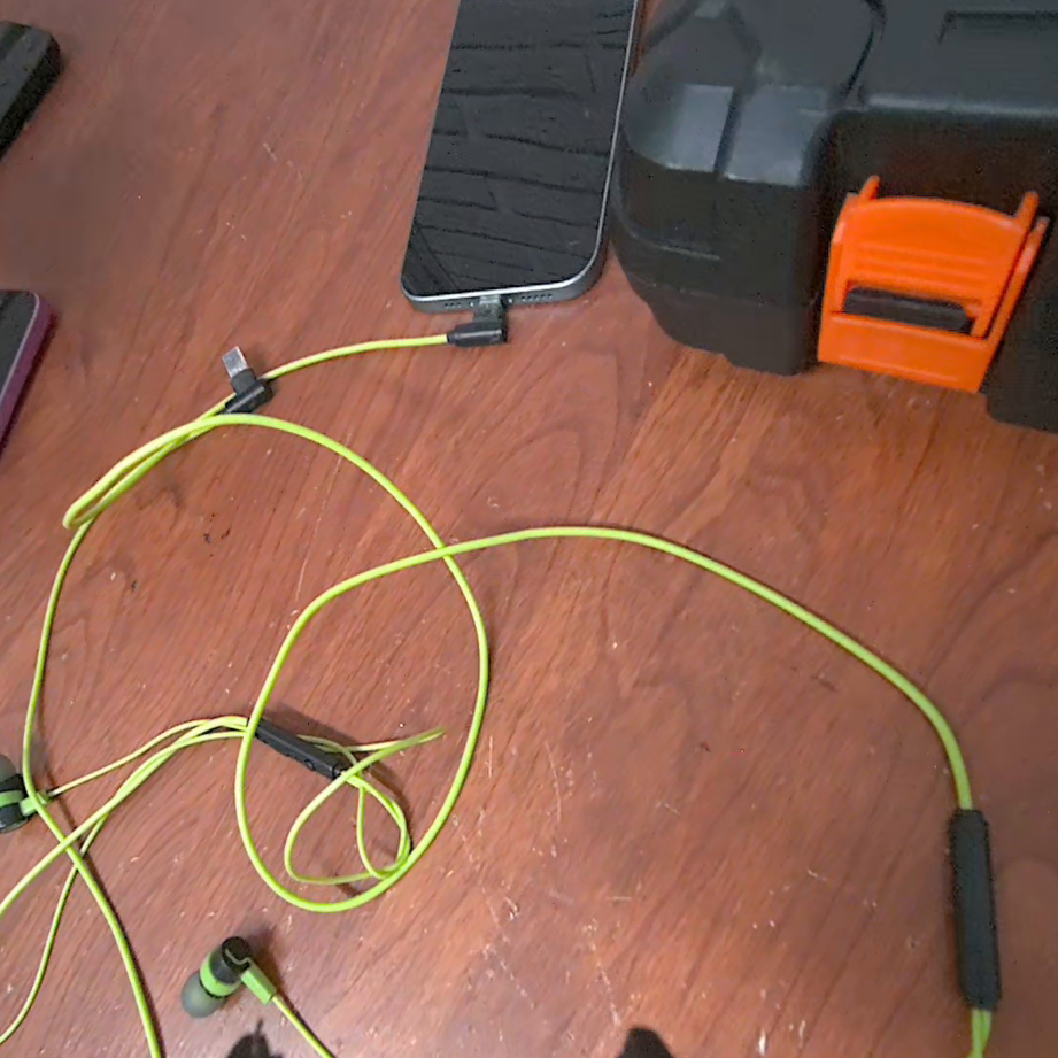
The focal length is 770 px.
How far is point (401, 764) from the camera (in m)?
0.219
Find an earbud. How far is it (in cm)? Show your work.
Pixel: (231, 970)
Endpoints: (183, 1008), (257, 963)
Size in the image = sqrt((257 - 183)^2 + (1008 - 963)^2) = 87 px
Real size ≈ 2.4 cm
Distance = focal length * real size / size in the image = 770 * 2.4 / 87 = 21.2 cm
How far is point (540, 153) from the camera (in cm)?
25.6
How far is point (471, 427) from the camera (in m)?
0.243
